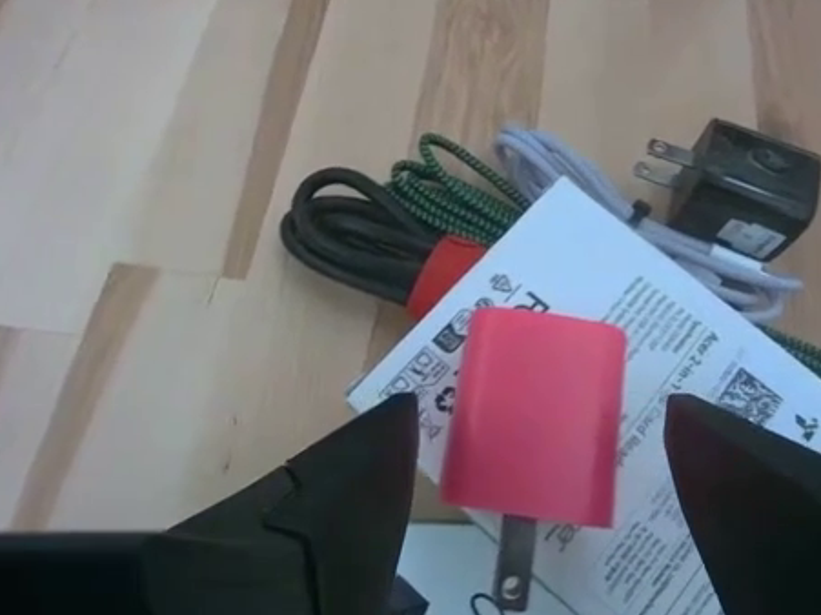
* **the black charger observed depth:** 0.185 metres.
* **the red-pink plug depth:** 0.105 metres.
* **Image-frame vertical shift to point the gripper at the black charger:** Up.
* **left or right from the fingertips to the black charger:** Right.
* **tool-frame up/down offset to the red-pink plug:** 0.007 metres down.
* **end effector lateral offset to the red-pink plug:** 0.004 metres left.
